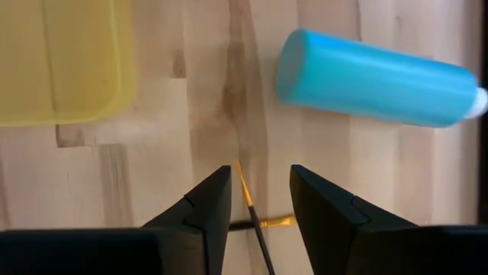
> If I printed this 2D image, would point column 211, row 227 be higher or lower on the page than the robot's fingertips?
lower
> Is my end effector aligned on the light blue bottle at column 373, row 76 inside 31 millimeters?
no
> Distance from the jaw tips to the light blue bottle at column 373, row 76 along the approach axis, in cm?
approx. 5.1 centimeters
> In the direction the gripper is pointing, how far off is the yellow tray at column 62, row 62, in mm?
approx. 71 millimeters
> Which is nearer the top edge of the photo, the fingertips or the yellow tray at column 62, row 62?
the yellow tray at column 62, row 62
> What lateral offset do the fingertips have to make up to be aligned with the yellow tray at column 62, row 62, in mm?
left by 128 millimeters
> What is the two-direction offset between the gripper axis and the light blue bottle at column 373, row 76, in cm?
right by 6.6 centimeters and up by 3.7 centimeters
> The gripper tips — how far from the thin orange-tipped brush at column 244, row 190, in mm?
approx. 86 millimeters
